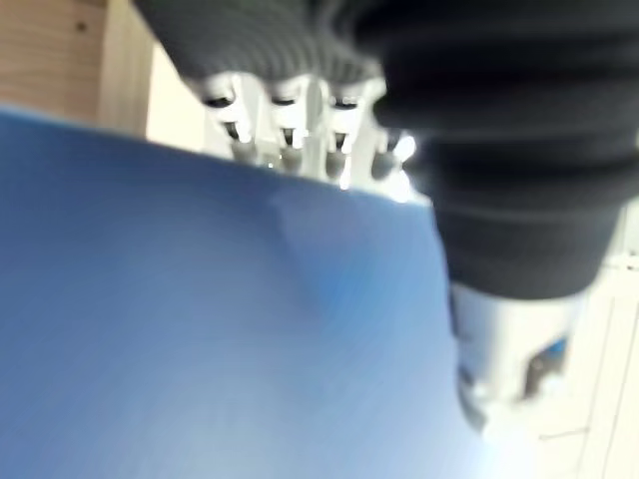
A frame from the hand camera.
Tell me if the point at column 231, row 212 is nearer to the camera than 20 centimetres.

yes

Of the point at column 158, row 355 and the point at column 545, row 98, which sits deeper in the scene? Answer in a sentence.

Between the point at column 158, row 355 and the point at column 545, row 98, the more distant from the lens is the point at column 158, row 355.

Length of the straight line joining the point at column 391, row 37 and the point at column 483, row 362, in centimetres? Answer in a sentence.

The point at column 391, row 37 and the point at column 483, row 362 sit about 10.0 centimetres from each other.

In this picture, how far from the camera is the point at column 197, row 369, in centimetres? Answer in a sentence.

In camera coordinates, the point at column 197, row 369 has a depth of 9.9 centimetres.

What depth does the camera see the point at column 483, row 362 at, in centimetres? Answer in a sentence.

The depth at the point at column 483, row 362 is 10.1 centimetres.

